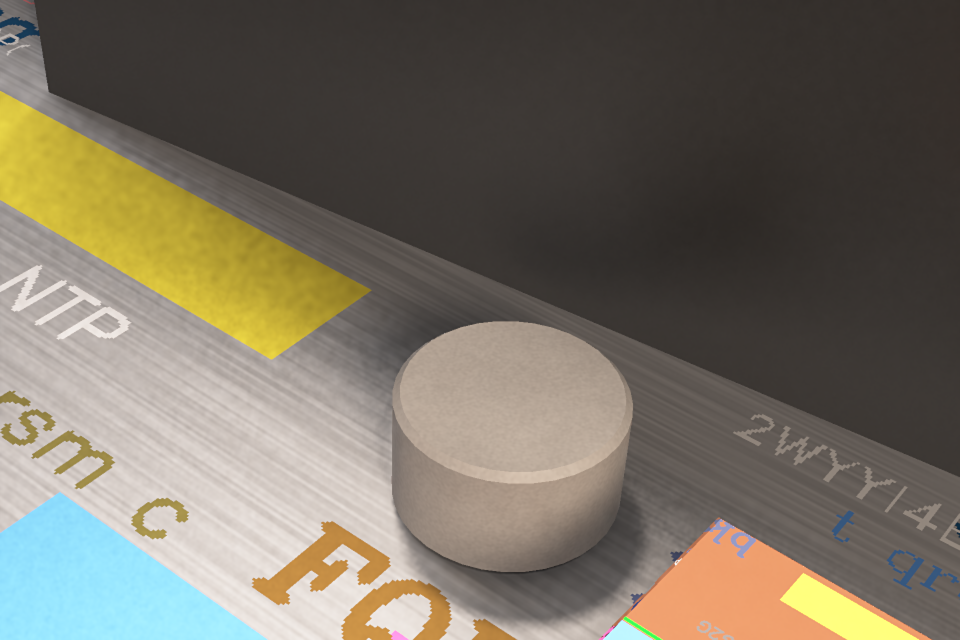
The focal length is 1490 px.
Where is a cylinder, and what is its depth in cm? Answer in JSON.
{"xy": [509, 445], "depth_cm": 25.0}
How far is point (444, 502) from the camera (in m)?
0.253
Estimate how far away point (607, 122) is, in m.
0.287
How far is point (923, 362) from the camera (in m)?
0.275
